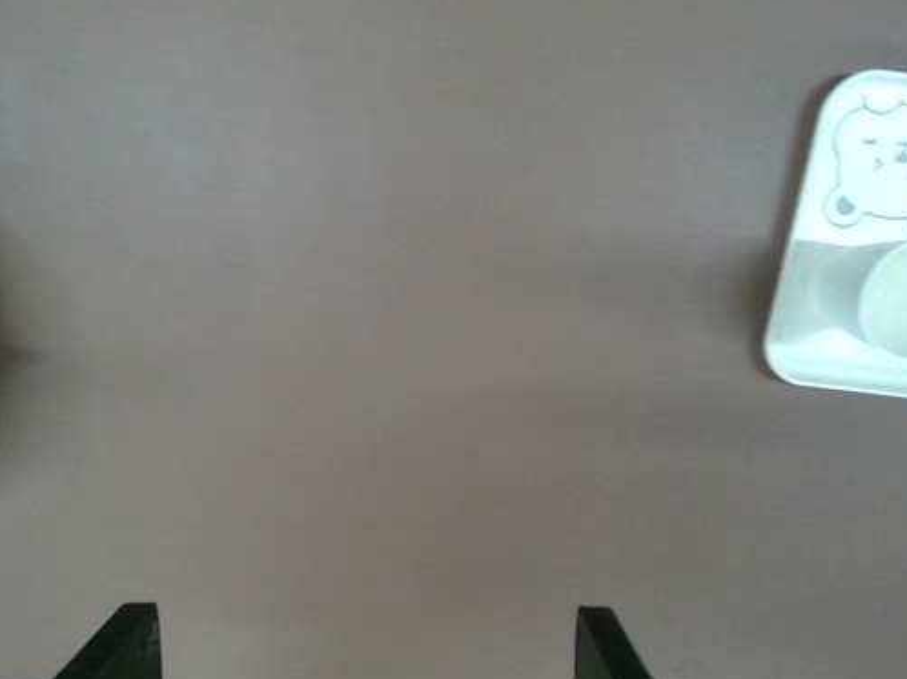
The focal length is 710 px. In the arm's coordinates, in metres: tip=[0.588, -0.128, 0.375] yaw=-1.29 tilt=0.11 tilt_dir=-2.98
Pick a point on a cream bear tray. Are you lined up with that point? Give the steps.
Cream bear tray: pixel (876, 314)
Where the gripper would land: (405, 360)
Error right in the picture ≈ 0.300 m
Error up in the picture ≈ 0.040 m
Picture right, in the arm's axes = (cos(yaw), sin(yaw)) = (cos(-1.29), sin(-1.29)) = (0.277, -0.961)
Picture up, in the arm's axes = (-sin(yaw), cos(yaw)) = (0.961, 0.277)
Move = error right * picture right + error up * picture up = 0.300 * (0.277, -0.961) + 0.040 * (0.961, 0.277) = (0.122, -0.277) m
New position = tip + move = (0.588, -0.128) + (0.122, -0.277) = (0.710, -0.405) m
Length of the move = sqrt(0.122^2 + (-0.277)^2) = 0.303 m
Lined up (within 0.02 m)? 0.303 >= 0.02, so no
